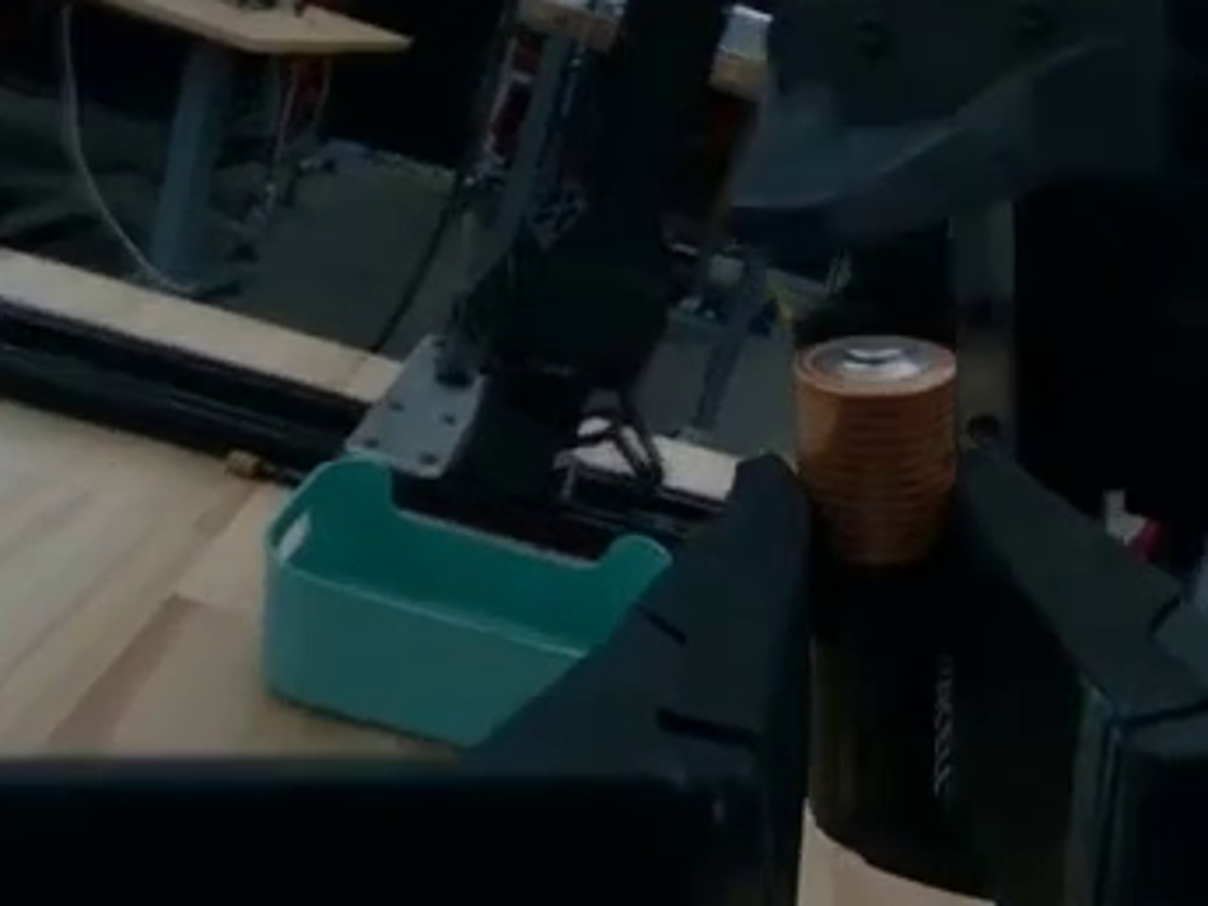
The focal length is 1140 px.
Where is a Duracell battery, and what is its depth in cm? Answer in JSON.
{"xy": [877, 383], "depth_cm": 9.5}
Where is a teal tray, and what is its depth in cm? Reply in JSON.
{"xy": [432, 620], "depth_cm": 39.8}
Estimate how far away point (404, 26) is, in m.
3.535
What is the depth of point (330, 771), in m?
0.036
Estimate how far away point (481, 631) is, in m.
0.400
